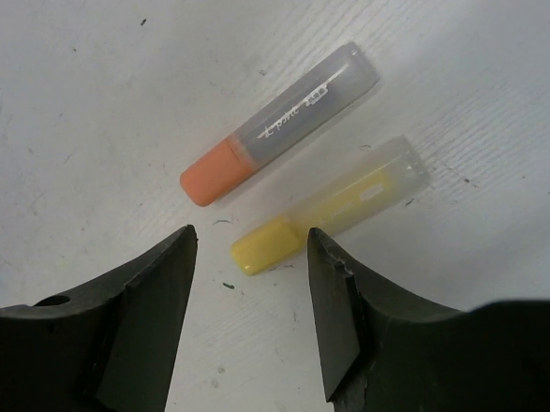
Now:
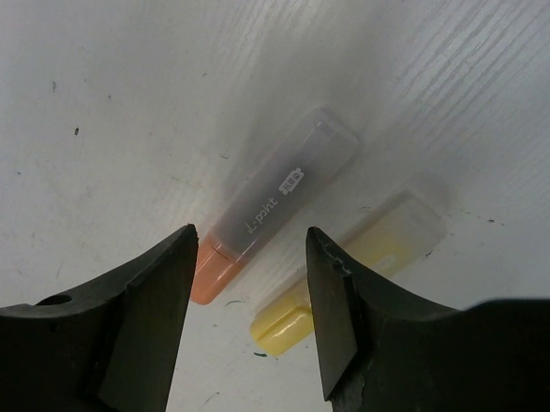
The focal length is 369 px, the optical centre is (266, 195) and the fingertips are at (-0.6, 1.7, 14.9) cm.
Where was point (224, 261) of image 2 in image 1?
[235, 163]
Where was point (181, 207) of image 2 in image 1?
[208, 113]
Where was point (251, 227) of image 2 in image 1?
[269, 131]
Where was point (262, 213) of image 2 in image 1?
[283, 119]
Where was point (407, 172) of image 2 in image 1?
[407, 118]
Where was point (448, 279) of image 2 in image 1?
[419, 232]
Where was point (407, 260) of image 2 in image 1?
[391, 200]
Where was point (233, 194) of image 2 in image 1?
[259, 107]
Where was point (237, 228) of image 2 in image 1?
[256, 132]
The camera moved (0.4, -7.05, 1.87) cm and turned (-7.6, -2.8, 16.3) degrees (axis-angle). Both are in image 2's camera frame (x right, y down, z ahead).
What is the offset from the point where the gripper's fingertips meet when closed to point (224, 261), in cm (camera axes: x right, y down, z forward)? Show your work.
In image 1: (235, 163)
Lens distortion: small
Corrected for the turn = (235, 163) rotated by (7.6, 2.8, -16.3) degrees = (238, 121)
Shift in y = 121 − 261 = -140 px
Pixels from centre = 121 − 195 = -74 px
Depth = (focal length × move down − pixels from centre × move ahead) ÷ shift = (369 × (-7.05) − (-74) × 1.87) ÷ (-140) = (-2601.45 − (-138.38)) ÷ (-140) = -2463.07 ÷ (-140) = 17.6 cm
Right of the camera = (x − centre x) × depth ÷ focal length = (224 − 266) × 17.6 ÷ 369 = -2.0 cm
Down from the camera = (y − centre y) × depth ÷ focal length = (261 − 195) × 17.6 ÷ 369 = 3.1 cm
From the fingertips = (right, down, depth) − fingertips = (-2.0, 3.1, 17.6) − (-0.6, 1.7, 14.9) = (-1.4, 1.4, 2.7) cm
Between the fingers? no
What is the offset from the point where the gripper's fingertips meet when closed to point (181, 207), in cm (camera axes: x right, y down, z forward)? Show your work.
In image 1: (208, 113)
Lens distortion: small
Corrected for the turn = (208, 113) rotated by (7.6, 2.8, -16.3) degrees = (196, 79)
Shift in y = 79 − 207 = -128 px
Pixels from centre = 79 − 195 = -116 px
Depth = (focal length × move down − pixels from centre × move ahead) ÷ shift = (369 × (-7.05) − (-116) × 1.87) ÷ (-128) = (-2601.45 − (-216.92)) ÷ (-128) = -2384.53 ÷ (-128) = 18.6 cm
Right of the camera = (x − centre x) × depth ÷ focal length = (181 − 266) × 18.6 ÷ 369 = -4.3 cm
Down from the camera = (y − centre y) × depth ÷ focal length = (207 − 195) × 18.6 ÷ 369 = 0.6 cm
From the fingertips = (right, down, depth) − fingertips = (-4.3, 0.6, 18.6) − (-0.6, 1.7, 14.9) = (-3.7, -1.1, 3.7) cm
Between the fingers? no
